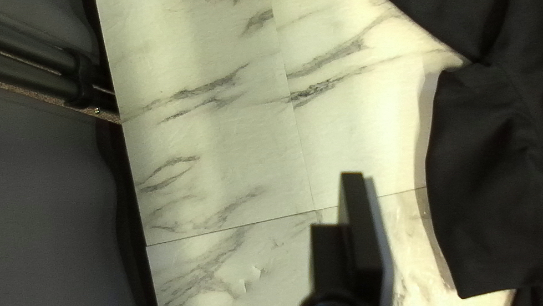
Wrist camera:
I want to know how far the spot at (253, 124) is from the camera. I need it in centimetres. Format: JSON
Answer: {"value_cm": 52.6}
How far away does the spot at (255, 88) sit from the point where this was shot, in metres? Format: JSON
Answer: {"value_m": 0.528}
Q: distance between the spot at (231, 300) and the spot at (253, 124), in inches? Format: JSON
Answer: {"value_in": 6.1}
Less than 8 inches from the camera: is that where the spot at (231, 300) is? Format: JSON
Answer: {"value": false}
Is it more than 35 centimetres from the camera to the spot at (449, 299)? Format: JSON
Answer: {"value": true}
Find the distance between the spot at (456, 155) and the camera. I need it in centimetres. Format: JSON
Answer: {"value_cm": 47.1}
